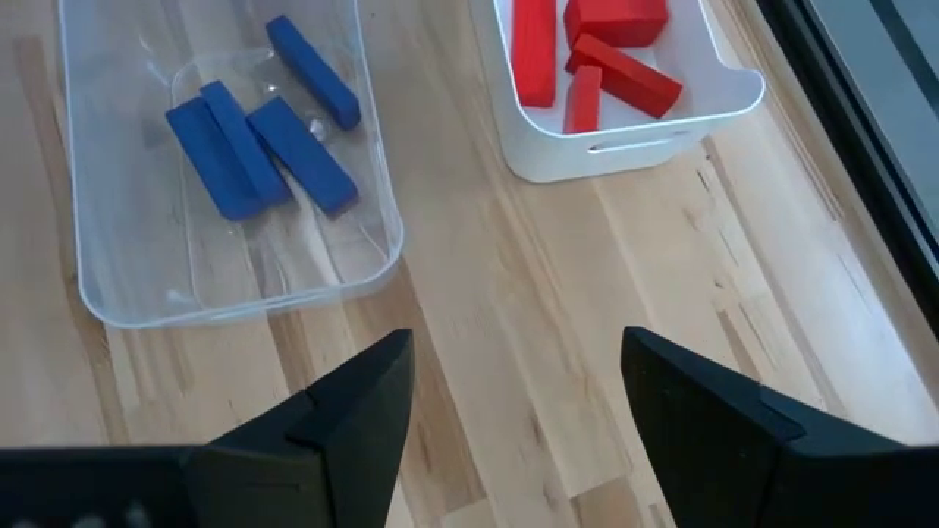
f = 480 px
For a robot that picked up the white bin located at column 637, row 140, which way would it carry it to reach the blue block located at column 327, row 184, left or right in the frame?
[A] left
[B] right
[A]
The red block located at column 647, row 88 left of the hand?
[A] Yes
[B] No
[B]
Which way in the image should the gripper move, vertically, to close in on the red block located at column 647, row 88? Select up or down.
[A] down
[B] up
[B]
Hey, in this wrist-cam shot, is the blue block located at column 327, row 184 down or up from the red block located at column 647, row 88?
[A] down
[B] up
[A]
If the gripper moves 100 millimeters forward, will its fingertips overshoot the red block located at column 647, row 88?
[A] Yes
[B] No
[B]
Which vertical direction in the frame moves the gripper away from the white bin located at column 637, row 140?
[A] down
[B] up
[A]
